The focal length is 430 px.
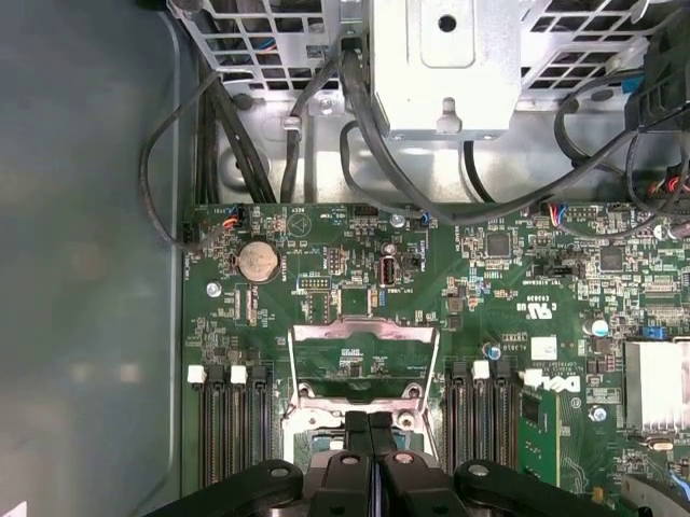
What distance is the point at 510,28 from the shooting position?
0.140 meters

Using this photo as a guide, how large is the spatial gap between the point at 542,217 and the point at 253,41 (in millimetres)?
162

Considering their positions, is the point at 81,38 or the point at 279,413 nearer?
the point at 81,38

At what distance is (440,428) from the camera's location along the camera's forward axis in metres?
0.214

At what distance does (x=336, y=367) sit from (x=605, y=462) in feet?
0.470

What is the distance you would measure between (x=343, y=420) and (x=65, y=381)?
12.2 centimetres

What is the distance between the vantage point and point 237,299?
0.719 ft

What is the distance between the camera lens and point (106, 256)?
0.509 ft

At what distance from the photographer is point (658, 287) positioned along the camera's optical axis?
216 millimetres

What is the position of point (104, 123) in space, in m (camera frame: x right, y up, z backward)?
(-0.086, 0.051, -0.154)

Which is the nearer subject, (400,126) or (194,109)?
(400,126)

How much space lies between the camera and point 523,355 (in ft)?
0.710

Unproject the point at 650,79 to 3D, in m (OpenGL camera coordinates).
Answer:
(0.121, 0.072, -0.166)

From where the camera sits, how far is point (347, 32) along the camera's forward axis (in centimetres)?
17.0

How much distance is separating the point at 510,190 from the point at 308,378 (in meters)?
0.148

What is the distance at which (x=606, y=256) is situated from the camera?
8.55 inches

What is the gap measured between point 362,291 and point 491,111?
109 mm

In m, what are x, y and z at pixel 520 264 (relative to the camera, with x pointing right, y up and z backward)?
(0.091, -0.001, -0.218)

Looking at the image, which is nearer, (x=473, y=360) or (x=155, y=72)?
(x=155, y=72)

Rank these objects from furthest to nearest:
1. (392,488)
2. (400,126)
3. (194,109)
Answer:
(194,109) → (400,126) → (392,488)

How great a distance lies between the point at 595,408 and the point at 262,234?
0.190 meters

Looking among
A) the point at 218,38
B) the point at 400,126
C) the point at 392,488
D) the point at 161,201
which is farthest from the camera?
the point at 161,201

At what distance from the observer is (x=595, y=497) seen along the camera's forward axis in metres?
0.207
